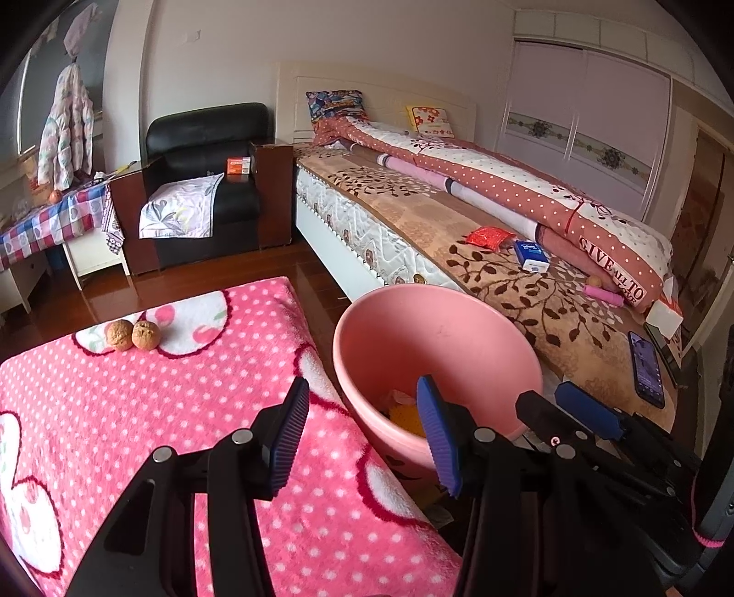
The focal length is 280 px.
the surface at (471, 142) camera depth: 217.0 cm
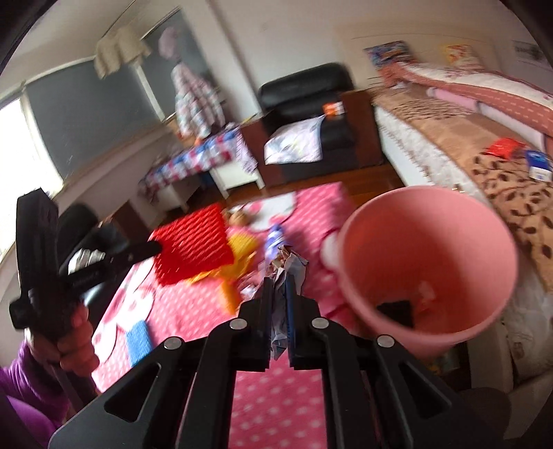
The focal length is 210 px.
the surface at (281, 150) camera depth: 136.3 cm
